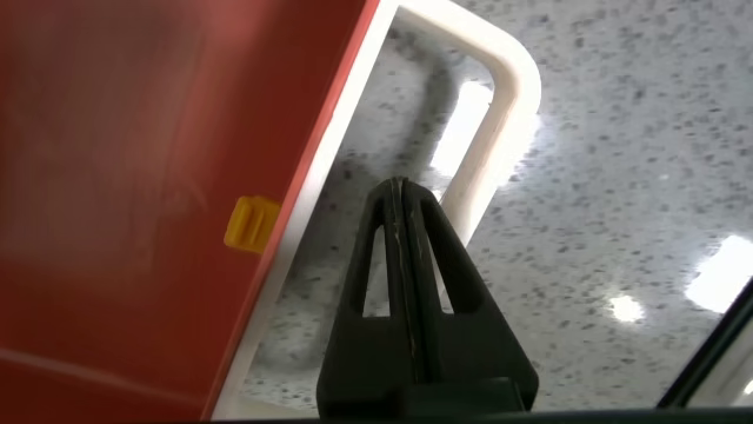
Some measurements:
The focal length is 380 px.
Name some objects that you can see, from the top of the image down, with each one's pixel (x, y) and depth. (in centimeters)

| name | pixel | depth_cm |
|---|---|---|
| red tray with white handle | [165, 164] | 12.5 |
| small yellow plastic block | [252, 220] | 12.0 |

